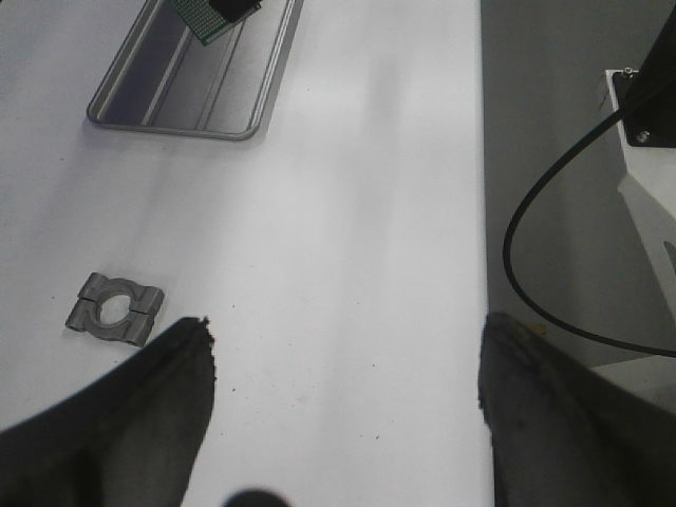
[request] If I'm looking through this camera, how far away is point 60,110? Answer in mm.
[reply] roughly 450 millimeters
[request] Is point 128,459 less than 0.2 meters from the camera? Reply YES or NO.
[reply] YES
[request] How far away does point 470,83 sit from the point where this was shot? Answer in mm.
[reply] roughly 450 millimeters
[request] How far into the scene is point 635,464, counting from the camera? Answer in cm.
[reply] roughly 6 centimeters
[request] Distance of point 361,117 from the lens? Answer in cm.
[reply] roughly 44 centimeters
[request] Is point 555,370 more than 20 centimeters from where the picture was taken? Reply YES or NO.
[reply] NO
